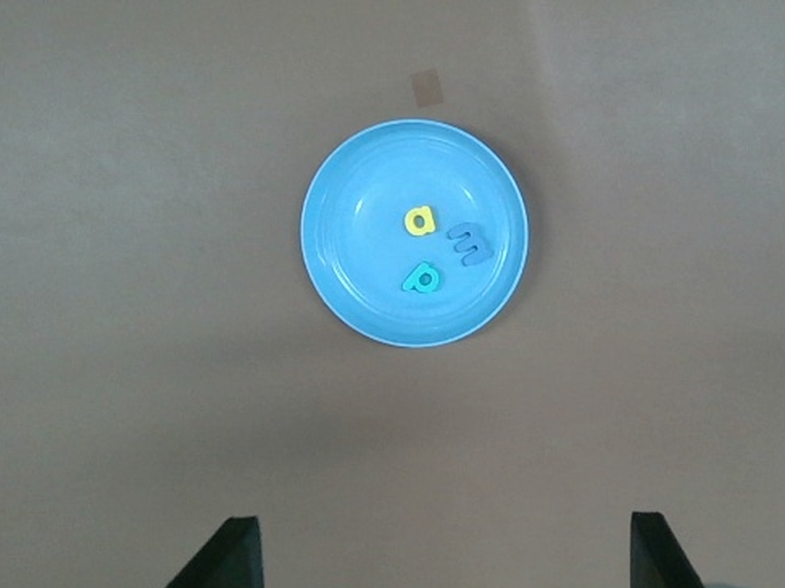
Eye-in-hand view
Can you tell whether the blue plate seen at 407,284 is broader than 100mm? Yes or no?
Yes.
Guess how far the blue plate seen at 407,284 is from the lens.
56.4cm.
